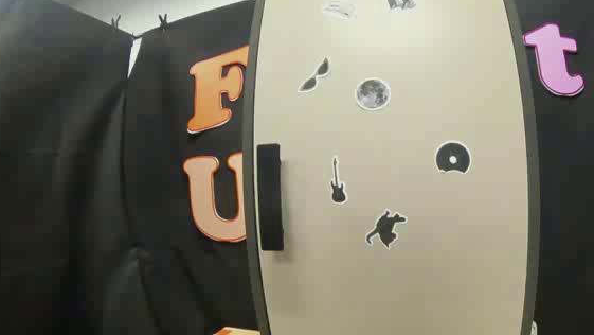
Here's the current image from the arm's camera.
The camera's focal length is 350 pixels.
Question: Given 18 centimetres, is the surface at (528, 243) nearer the camera than that? Answer yes or no.
Answer: No

Question: For the log: distance between the surface at (528, 243) and the surface at (353, 215)? Roughly is fine.
Answer: Looks like 22 centimetres.

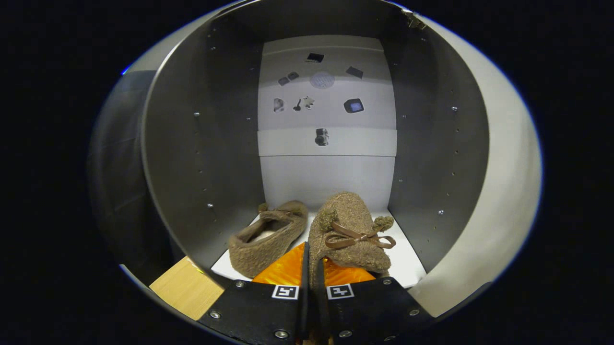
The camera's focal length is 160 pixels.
Question: Given 10 centimetres, is the white back panel seen at (325, 143) nearer the camera than that? Answer yes or no.
Answer: No

Question: For the log: distance between the open shoe cabinet seen at (202, 143) and the surface at (404, 183)? Roughly is fine.
Answer: Looks like 37 centimetres.

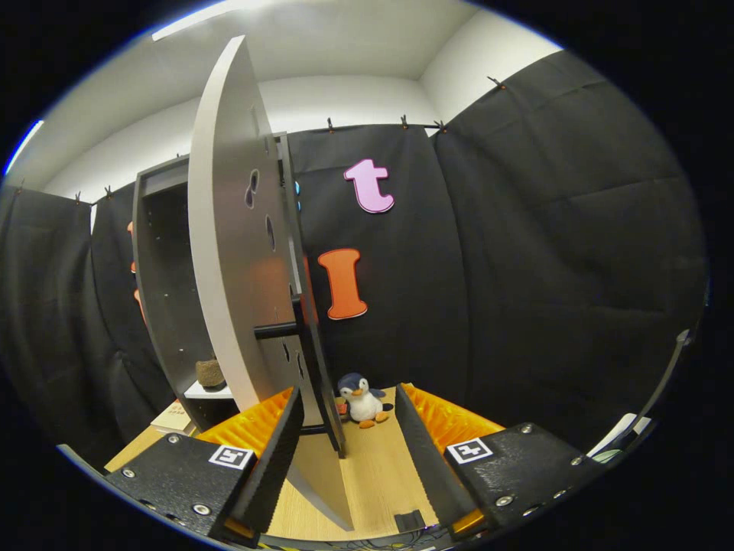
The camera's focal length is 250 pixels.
Question: Given 30 centimetres, is the penguin toy seen at (362, 400) nearer the camera than that? Answer yes or no.
Answer: No

Question: For the log: distance between the penguin toy seen at (362, 400) and the surface at (133, 348)? Roughly is fine.
Answer: Looks like 105 centimetres.

